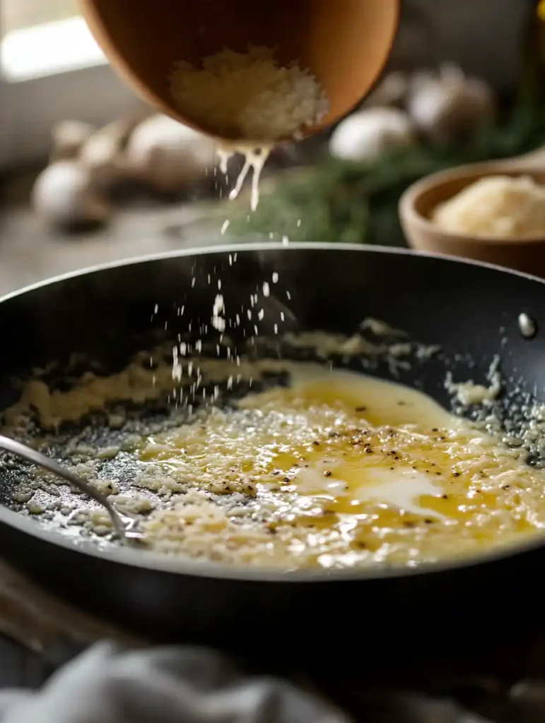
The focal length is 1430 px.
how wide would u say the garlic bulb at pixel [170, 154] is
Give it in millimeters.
Approx. 50 millimeters.
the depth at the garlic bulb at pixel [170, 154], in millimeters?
Approx. 780 millimeters.
